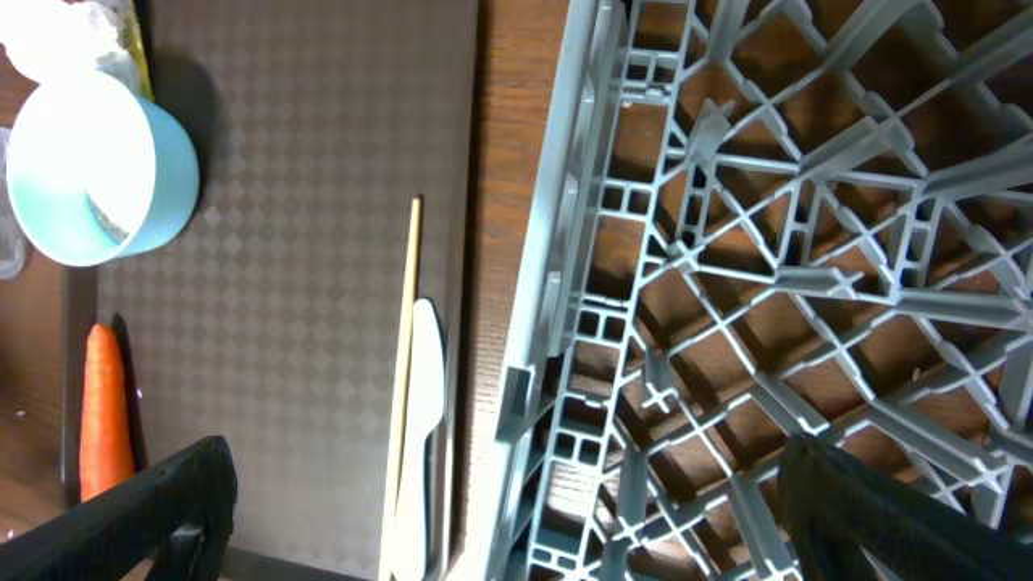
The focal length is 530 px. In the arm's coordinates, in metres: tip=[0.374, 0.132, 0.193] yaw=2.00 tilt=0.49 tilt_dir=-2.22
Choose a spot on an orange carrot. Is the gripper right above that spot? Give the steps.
Orange carrot: at (105, 451)
Where the gripper would land: (603, 352)
Gap right in the image ≈ -0.333 m
Gap up in the image ≈ -0.076 m
Image right, in the arm's axes = (cos(yaw), sin(yaw)) = (cos(2.00), sin(2.00)) = (-0.416, 0.909)
Image up, in the arm's axes = (-sin(yaw), cos(yaw)) = (-0.909, -0.416)
Move = gap right * image right + gap up * image up = -0.333 * (-0.416, 0.909) + (-0.076) * (-0.909, -0.416) = (0.208, -0.271) m
Target = tip + move = (0.374, 0.132) + (0.208, -0.271) = (0.582, -0.139) m
Distance to move = sqrt(0.208^2 + (-0.271)^2) = 0.342 m
Lined up (within 0.02 m)? 0.342 >= 0.02, so no
